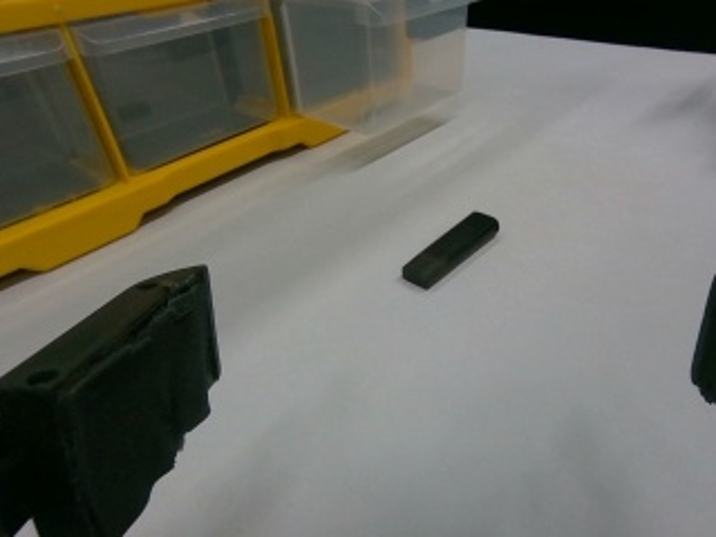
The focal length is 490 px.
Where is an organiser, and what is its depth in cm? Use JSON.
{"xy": [374, 50], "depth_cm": 28.9}
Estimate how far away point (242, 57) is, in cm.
31.2
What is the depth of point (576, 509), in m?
0.145
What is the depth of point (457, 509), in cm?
14.6
